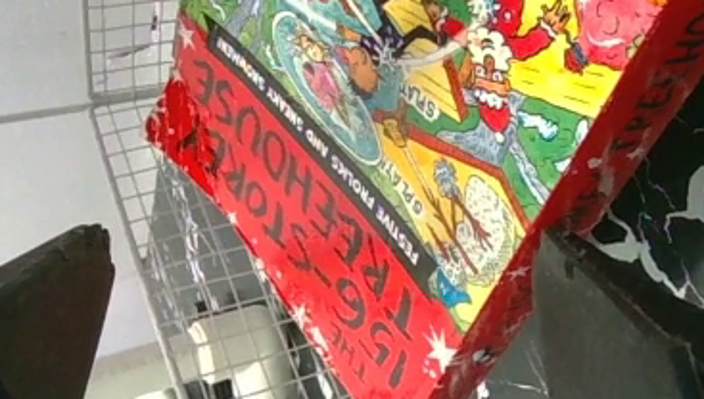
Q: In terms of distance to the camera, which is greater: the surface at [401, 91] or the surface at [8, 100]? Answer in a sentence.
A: The surface at [8, 100], it's more distant.
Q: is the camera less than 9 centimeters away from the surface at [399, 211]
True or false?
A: false
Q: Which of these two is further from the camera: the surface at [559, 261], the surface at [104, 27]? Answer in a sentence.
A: The surface at [104, 27] is more distant.
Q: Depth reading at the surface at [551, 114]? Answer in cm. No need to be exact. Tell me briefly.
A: 14 centimeters, roughly.
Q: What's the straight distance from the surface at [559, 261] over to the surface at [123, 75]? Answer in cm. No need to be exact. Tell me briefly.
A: Approximately 52 centimeters.
